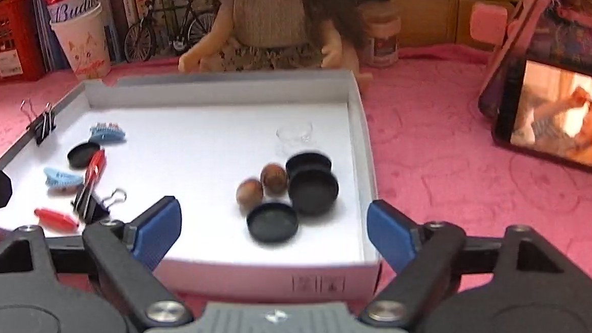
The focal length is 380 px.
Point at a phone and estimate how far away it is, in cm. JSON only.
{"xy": [562, 115], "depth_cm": 25.5}
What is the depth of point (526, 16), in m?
0.265
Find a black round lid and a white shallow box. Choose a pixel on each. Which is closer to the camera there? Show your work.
Black round lid: pixel (272, 223), depth ~ 23.5 cm
White shallow box: pixel (199, 133), depth ~ 34.2 cm
Depths: 23.5 < 34.2
Closer to the camera: black round lid
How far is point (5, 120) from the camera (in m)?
0.408
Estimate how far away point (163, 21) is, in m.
0.517
